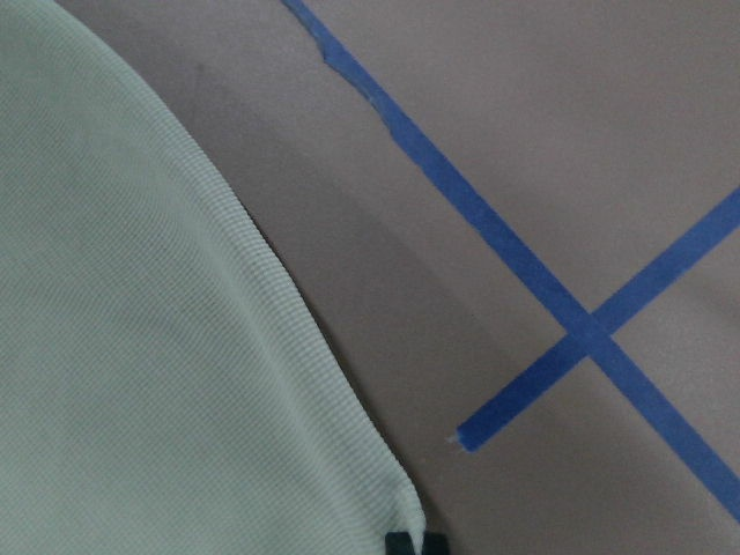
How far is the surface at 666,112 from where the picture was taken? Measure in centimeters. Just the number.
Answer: 19.1
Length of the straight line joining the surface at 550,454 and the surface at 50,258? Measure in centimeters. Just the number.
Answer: 20.4
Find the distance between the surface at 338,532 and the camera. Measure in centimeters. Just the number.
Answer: 18.2
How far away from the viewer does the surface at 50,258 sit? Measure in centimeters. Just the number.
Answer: 21.2
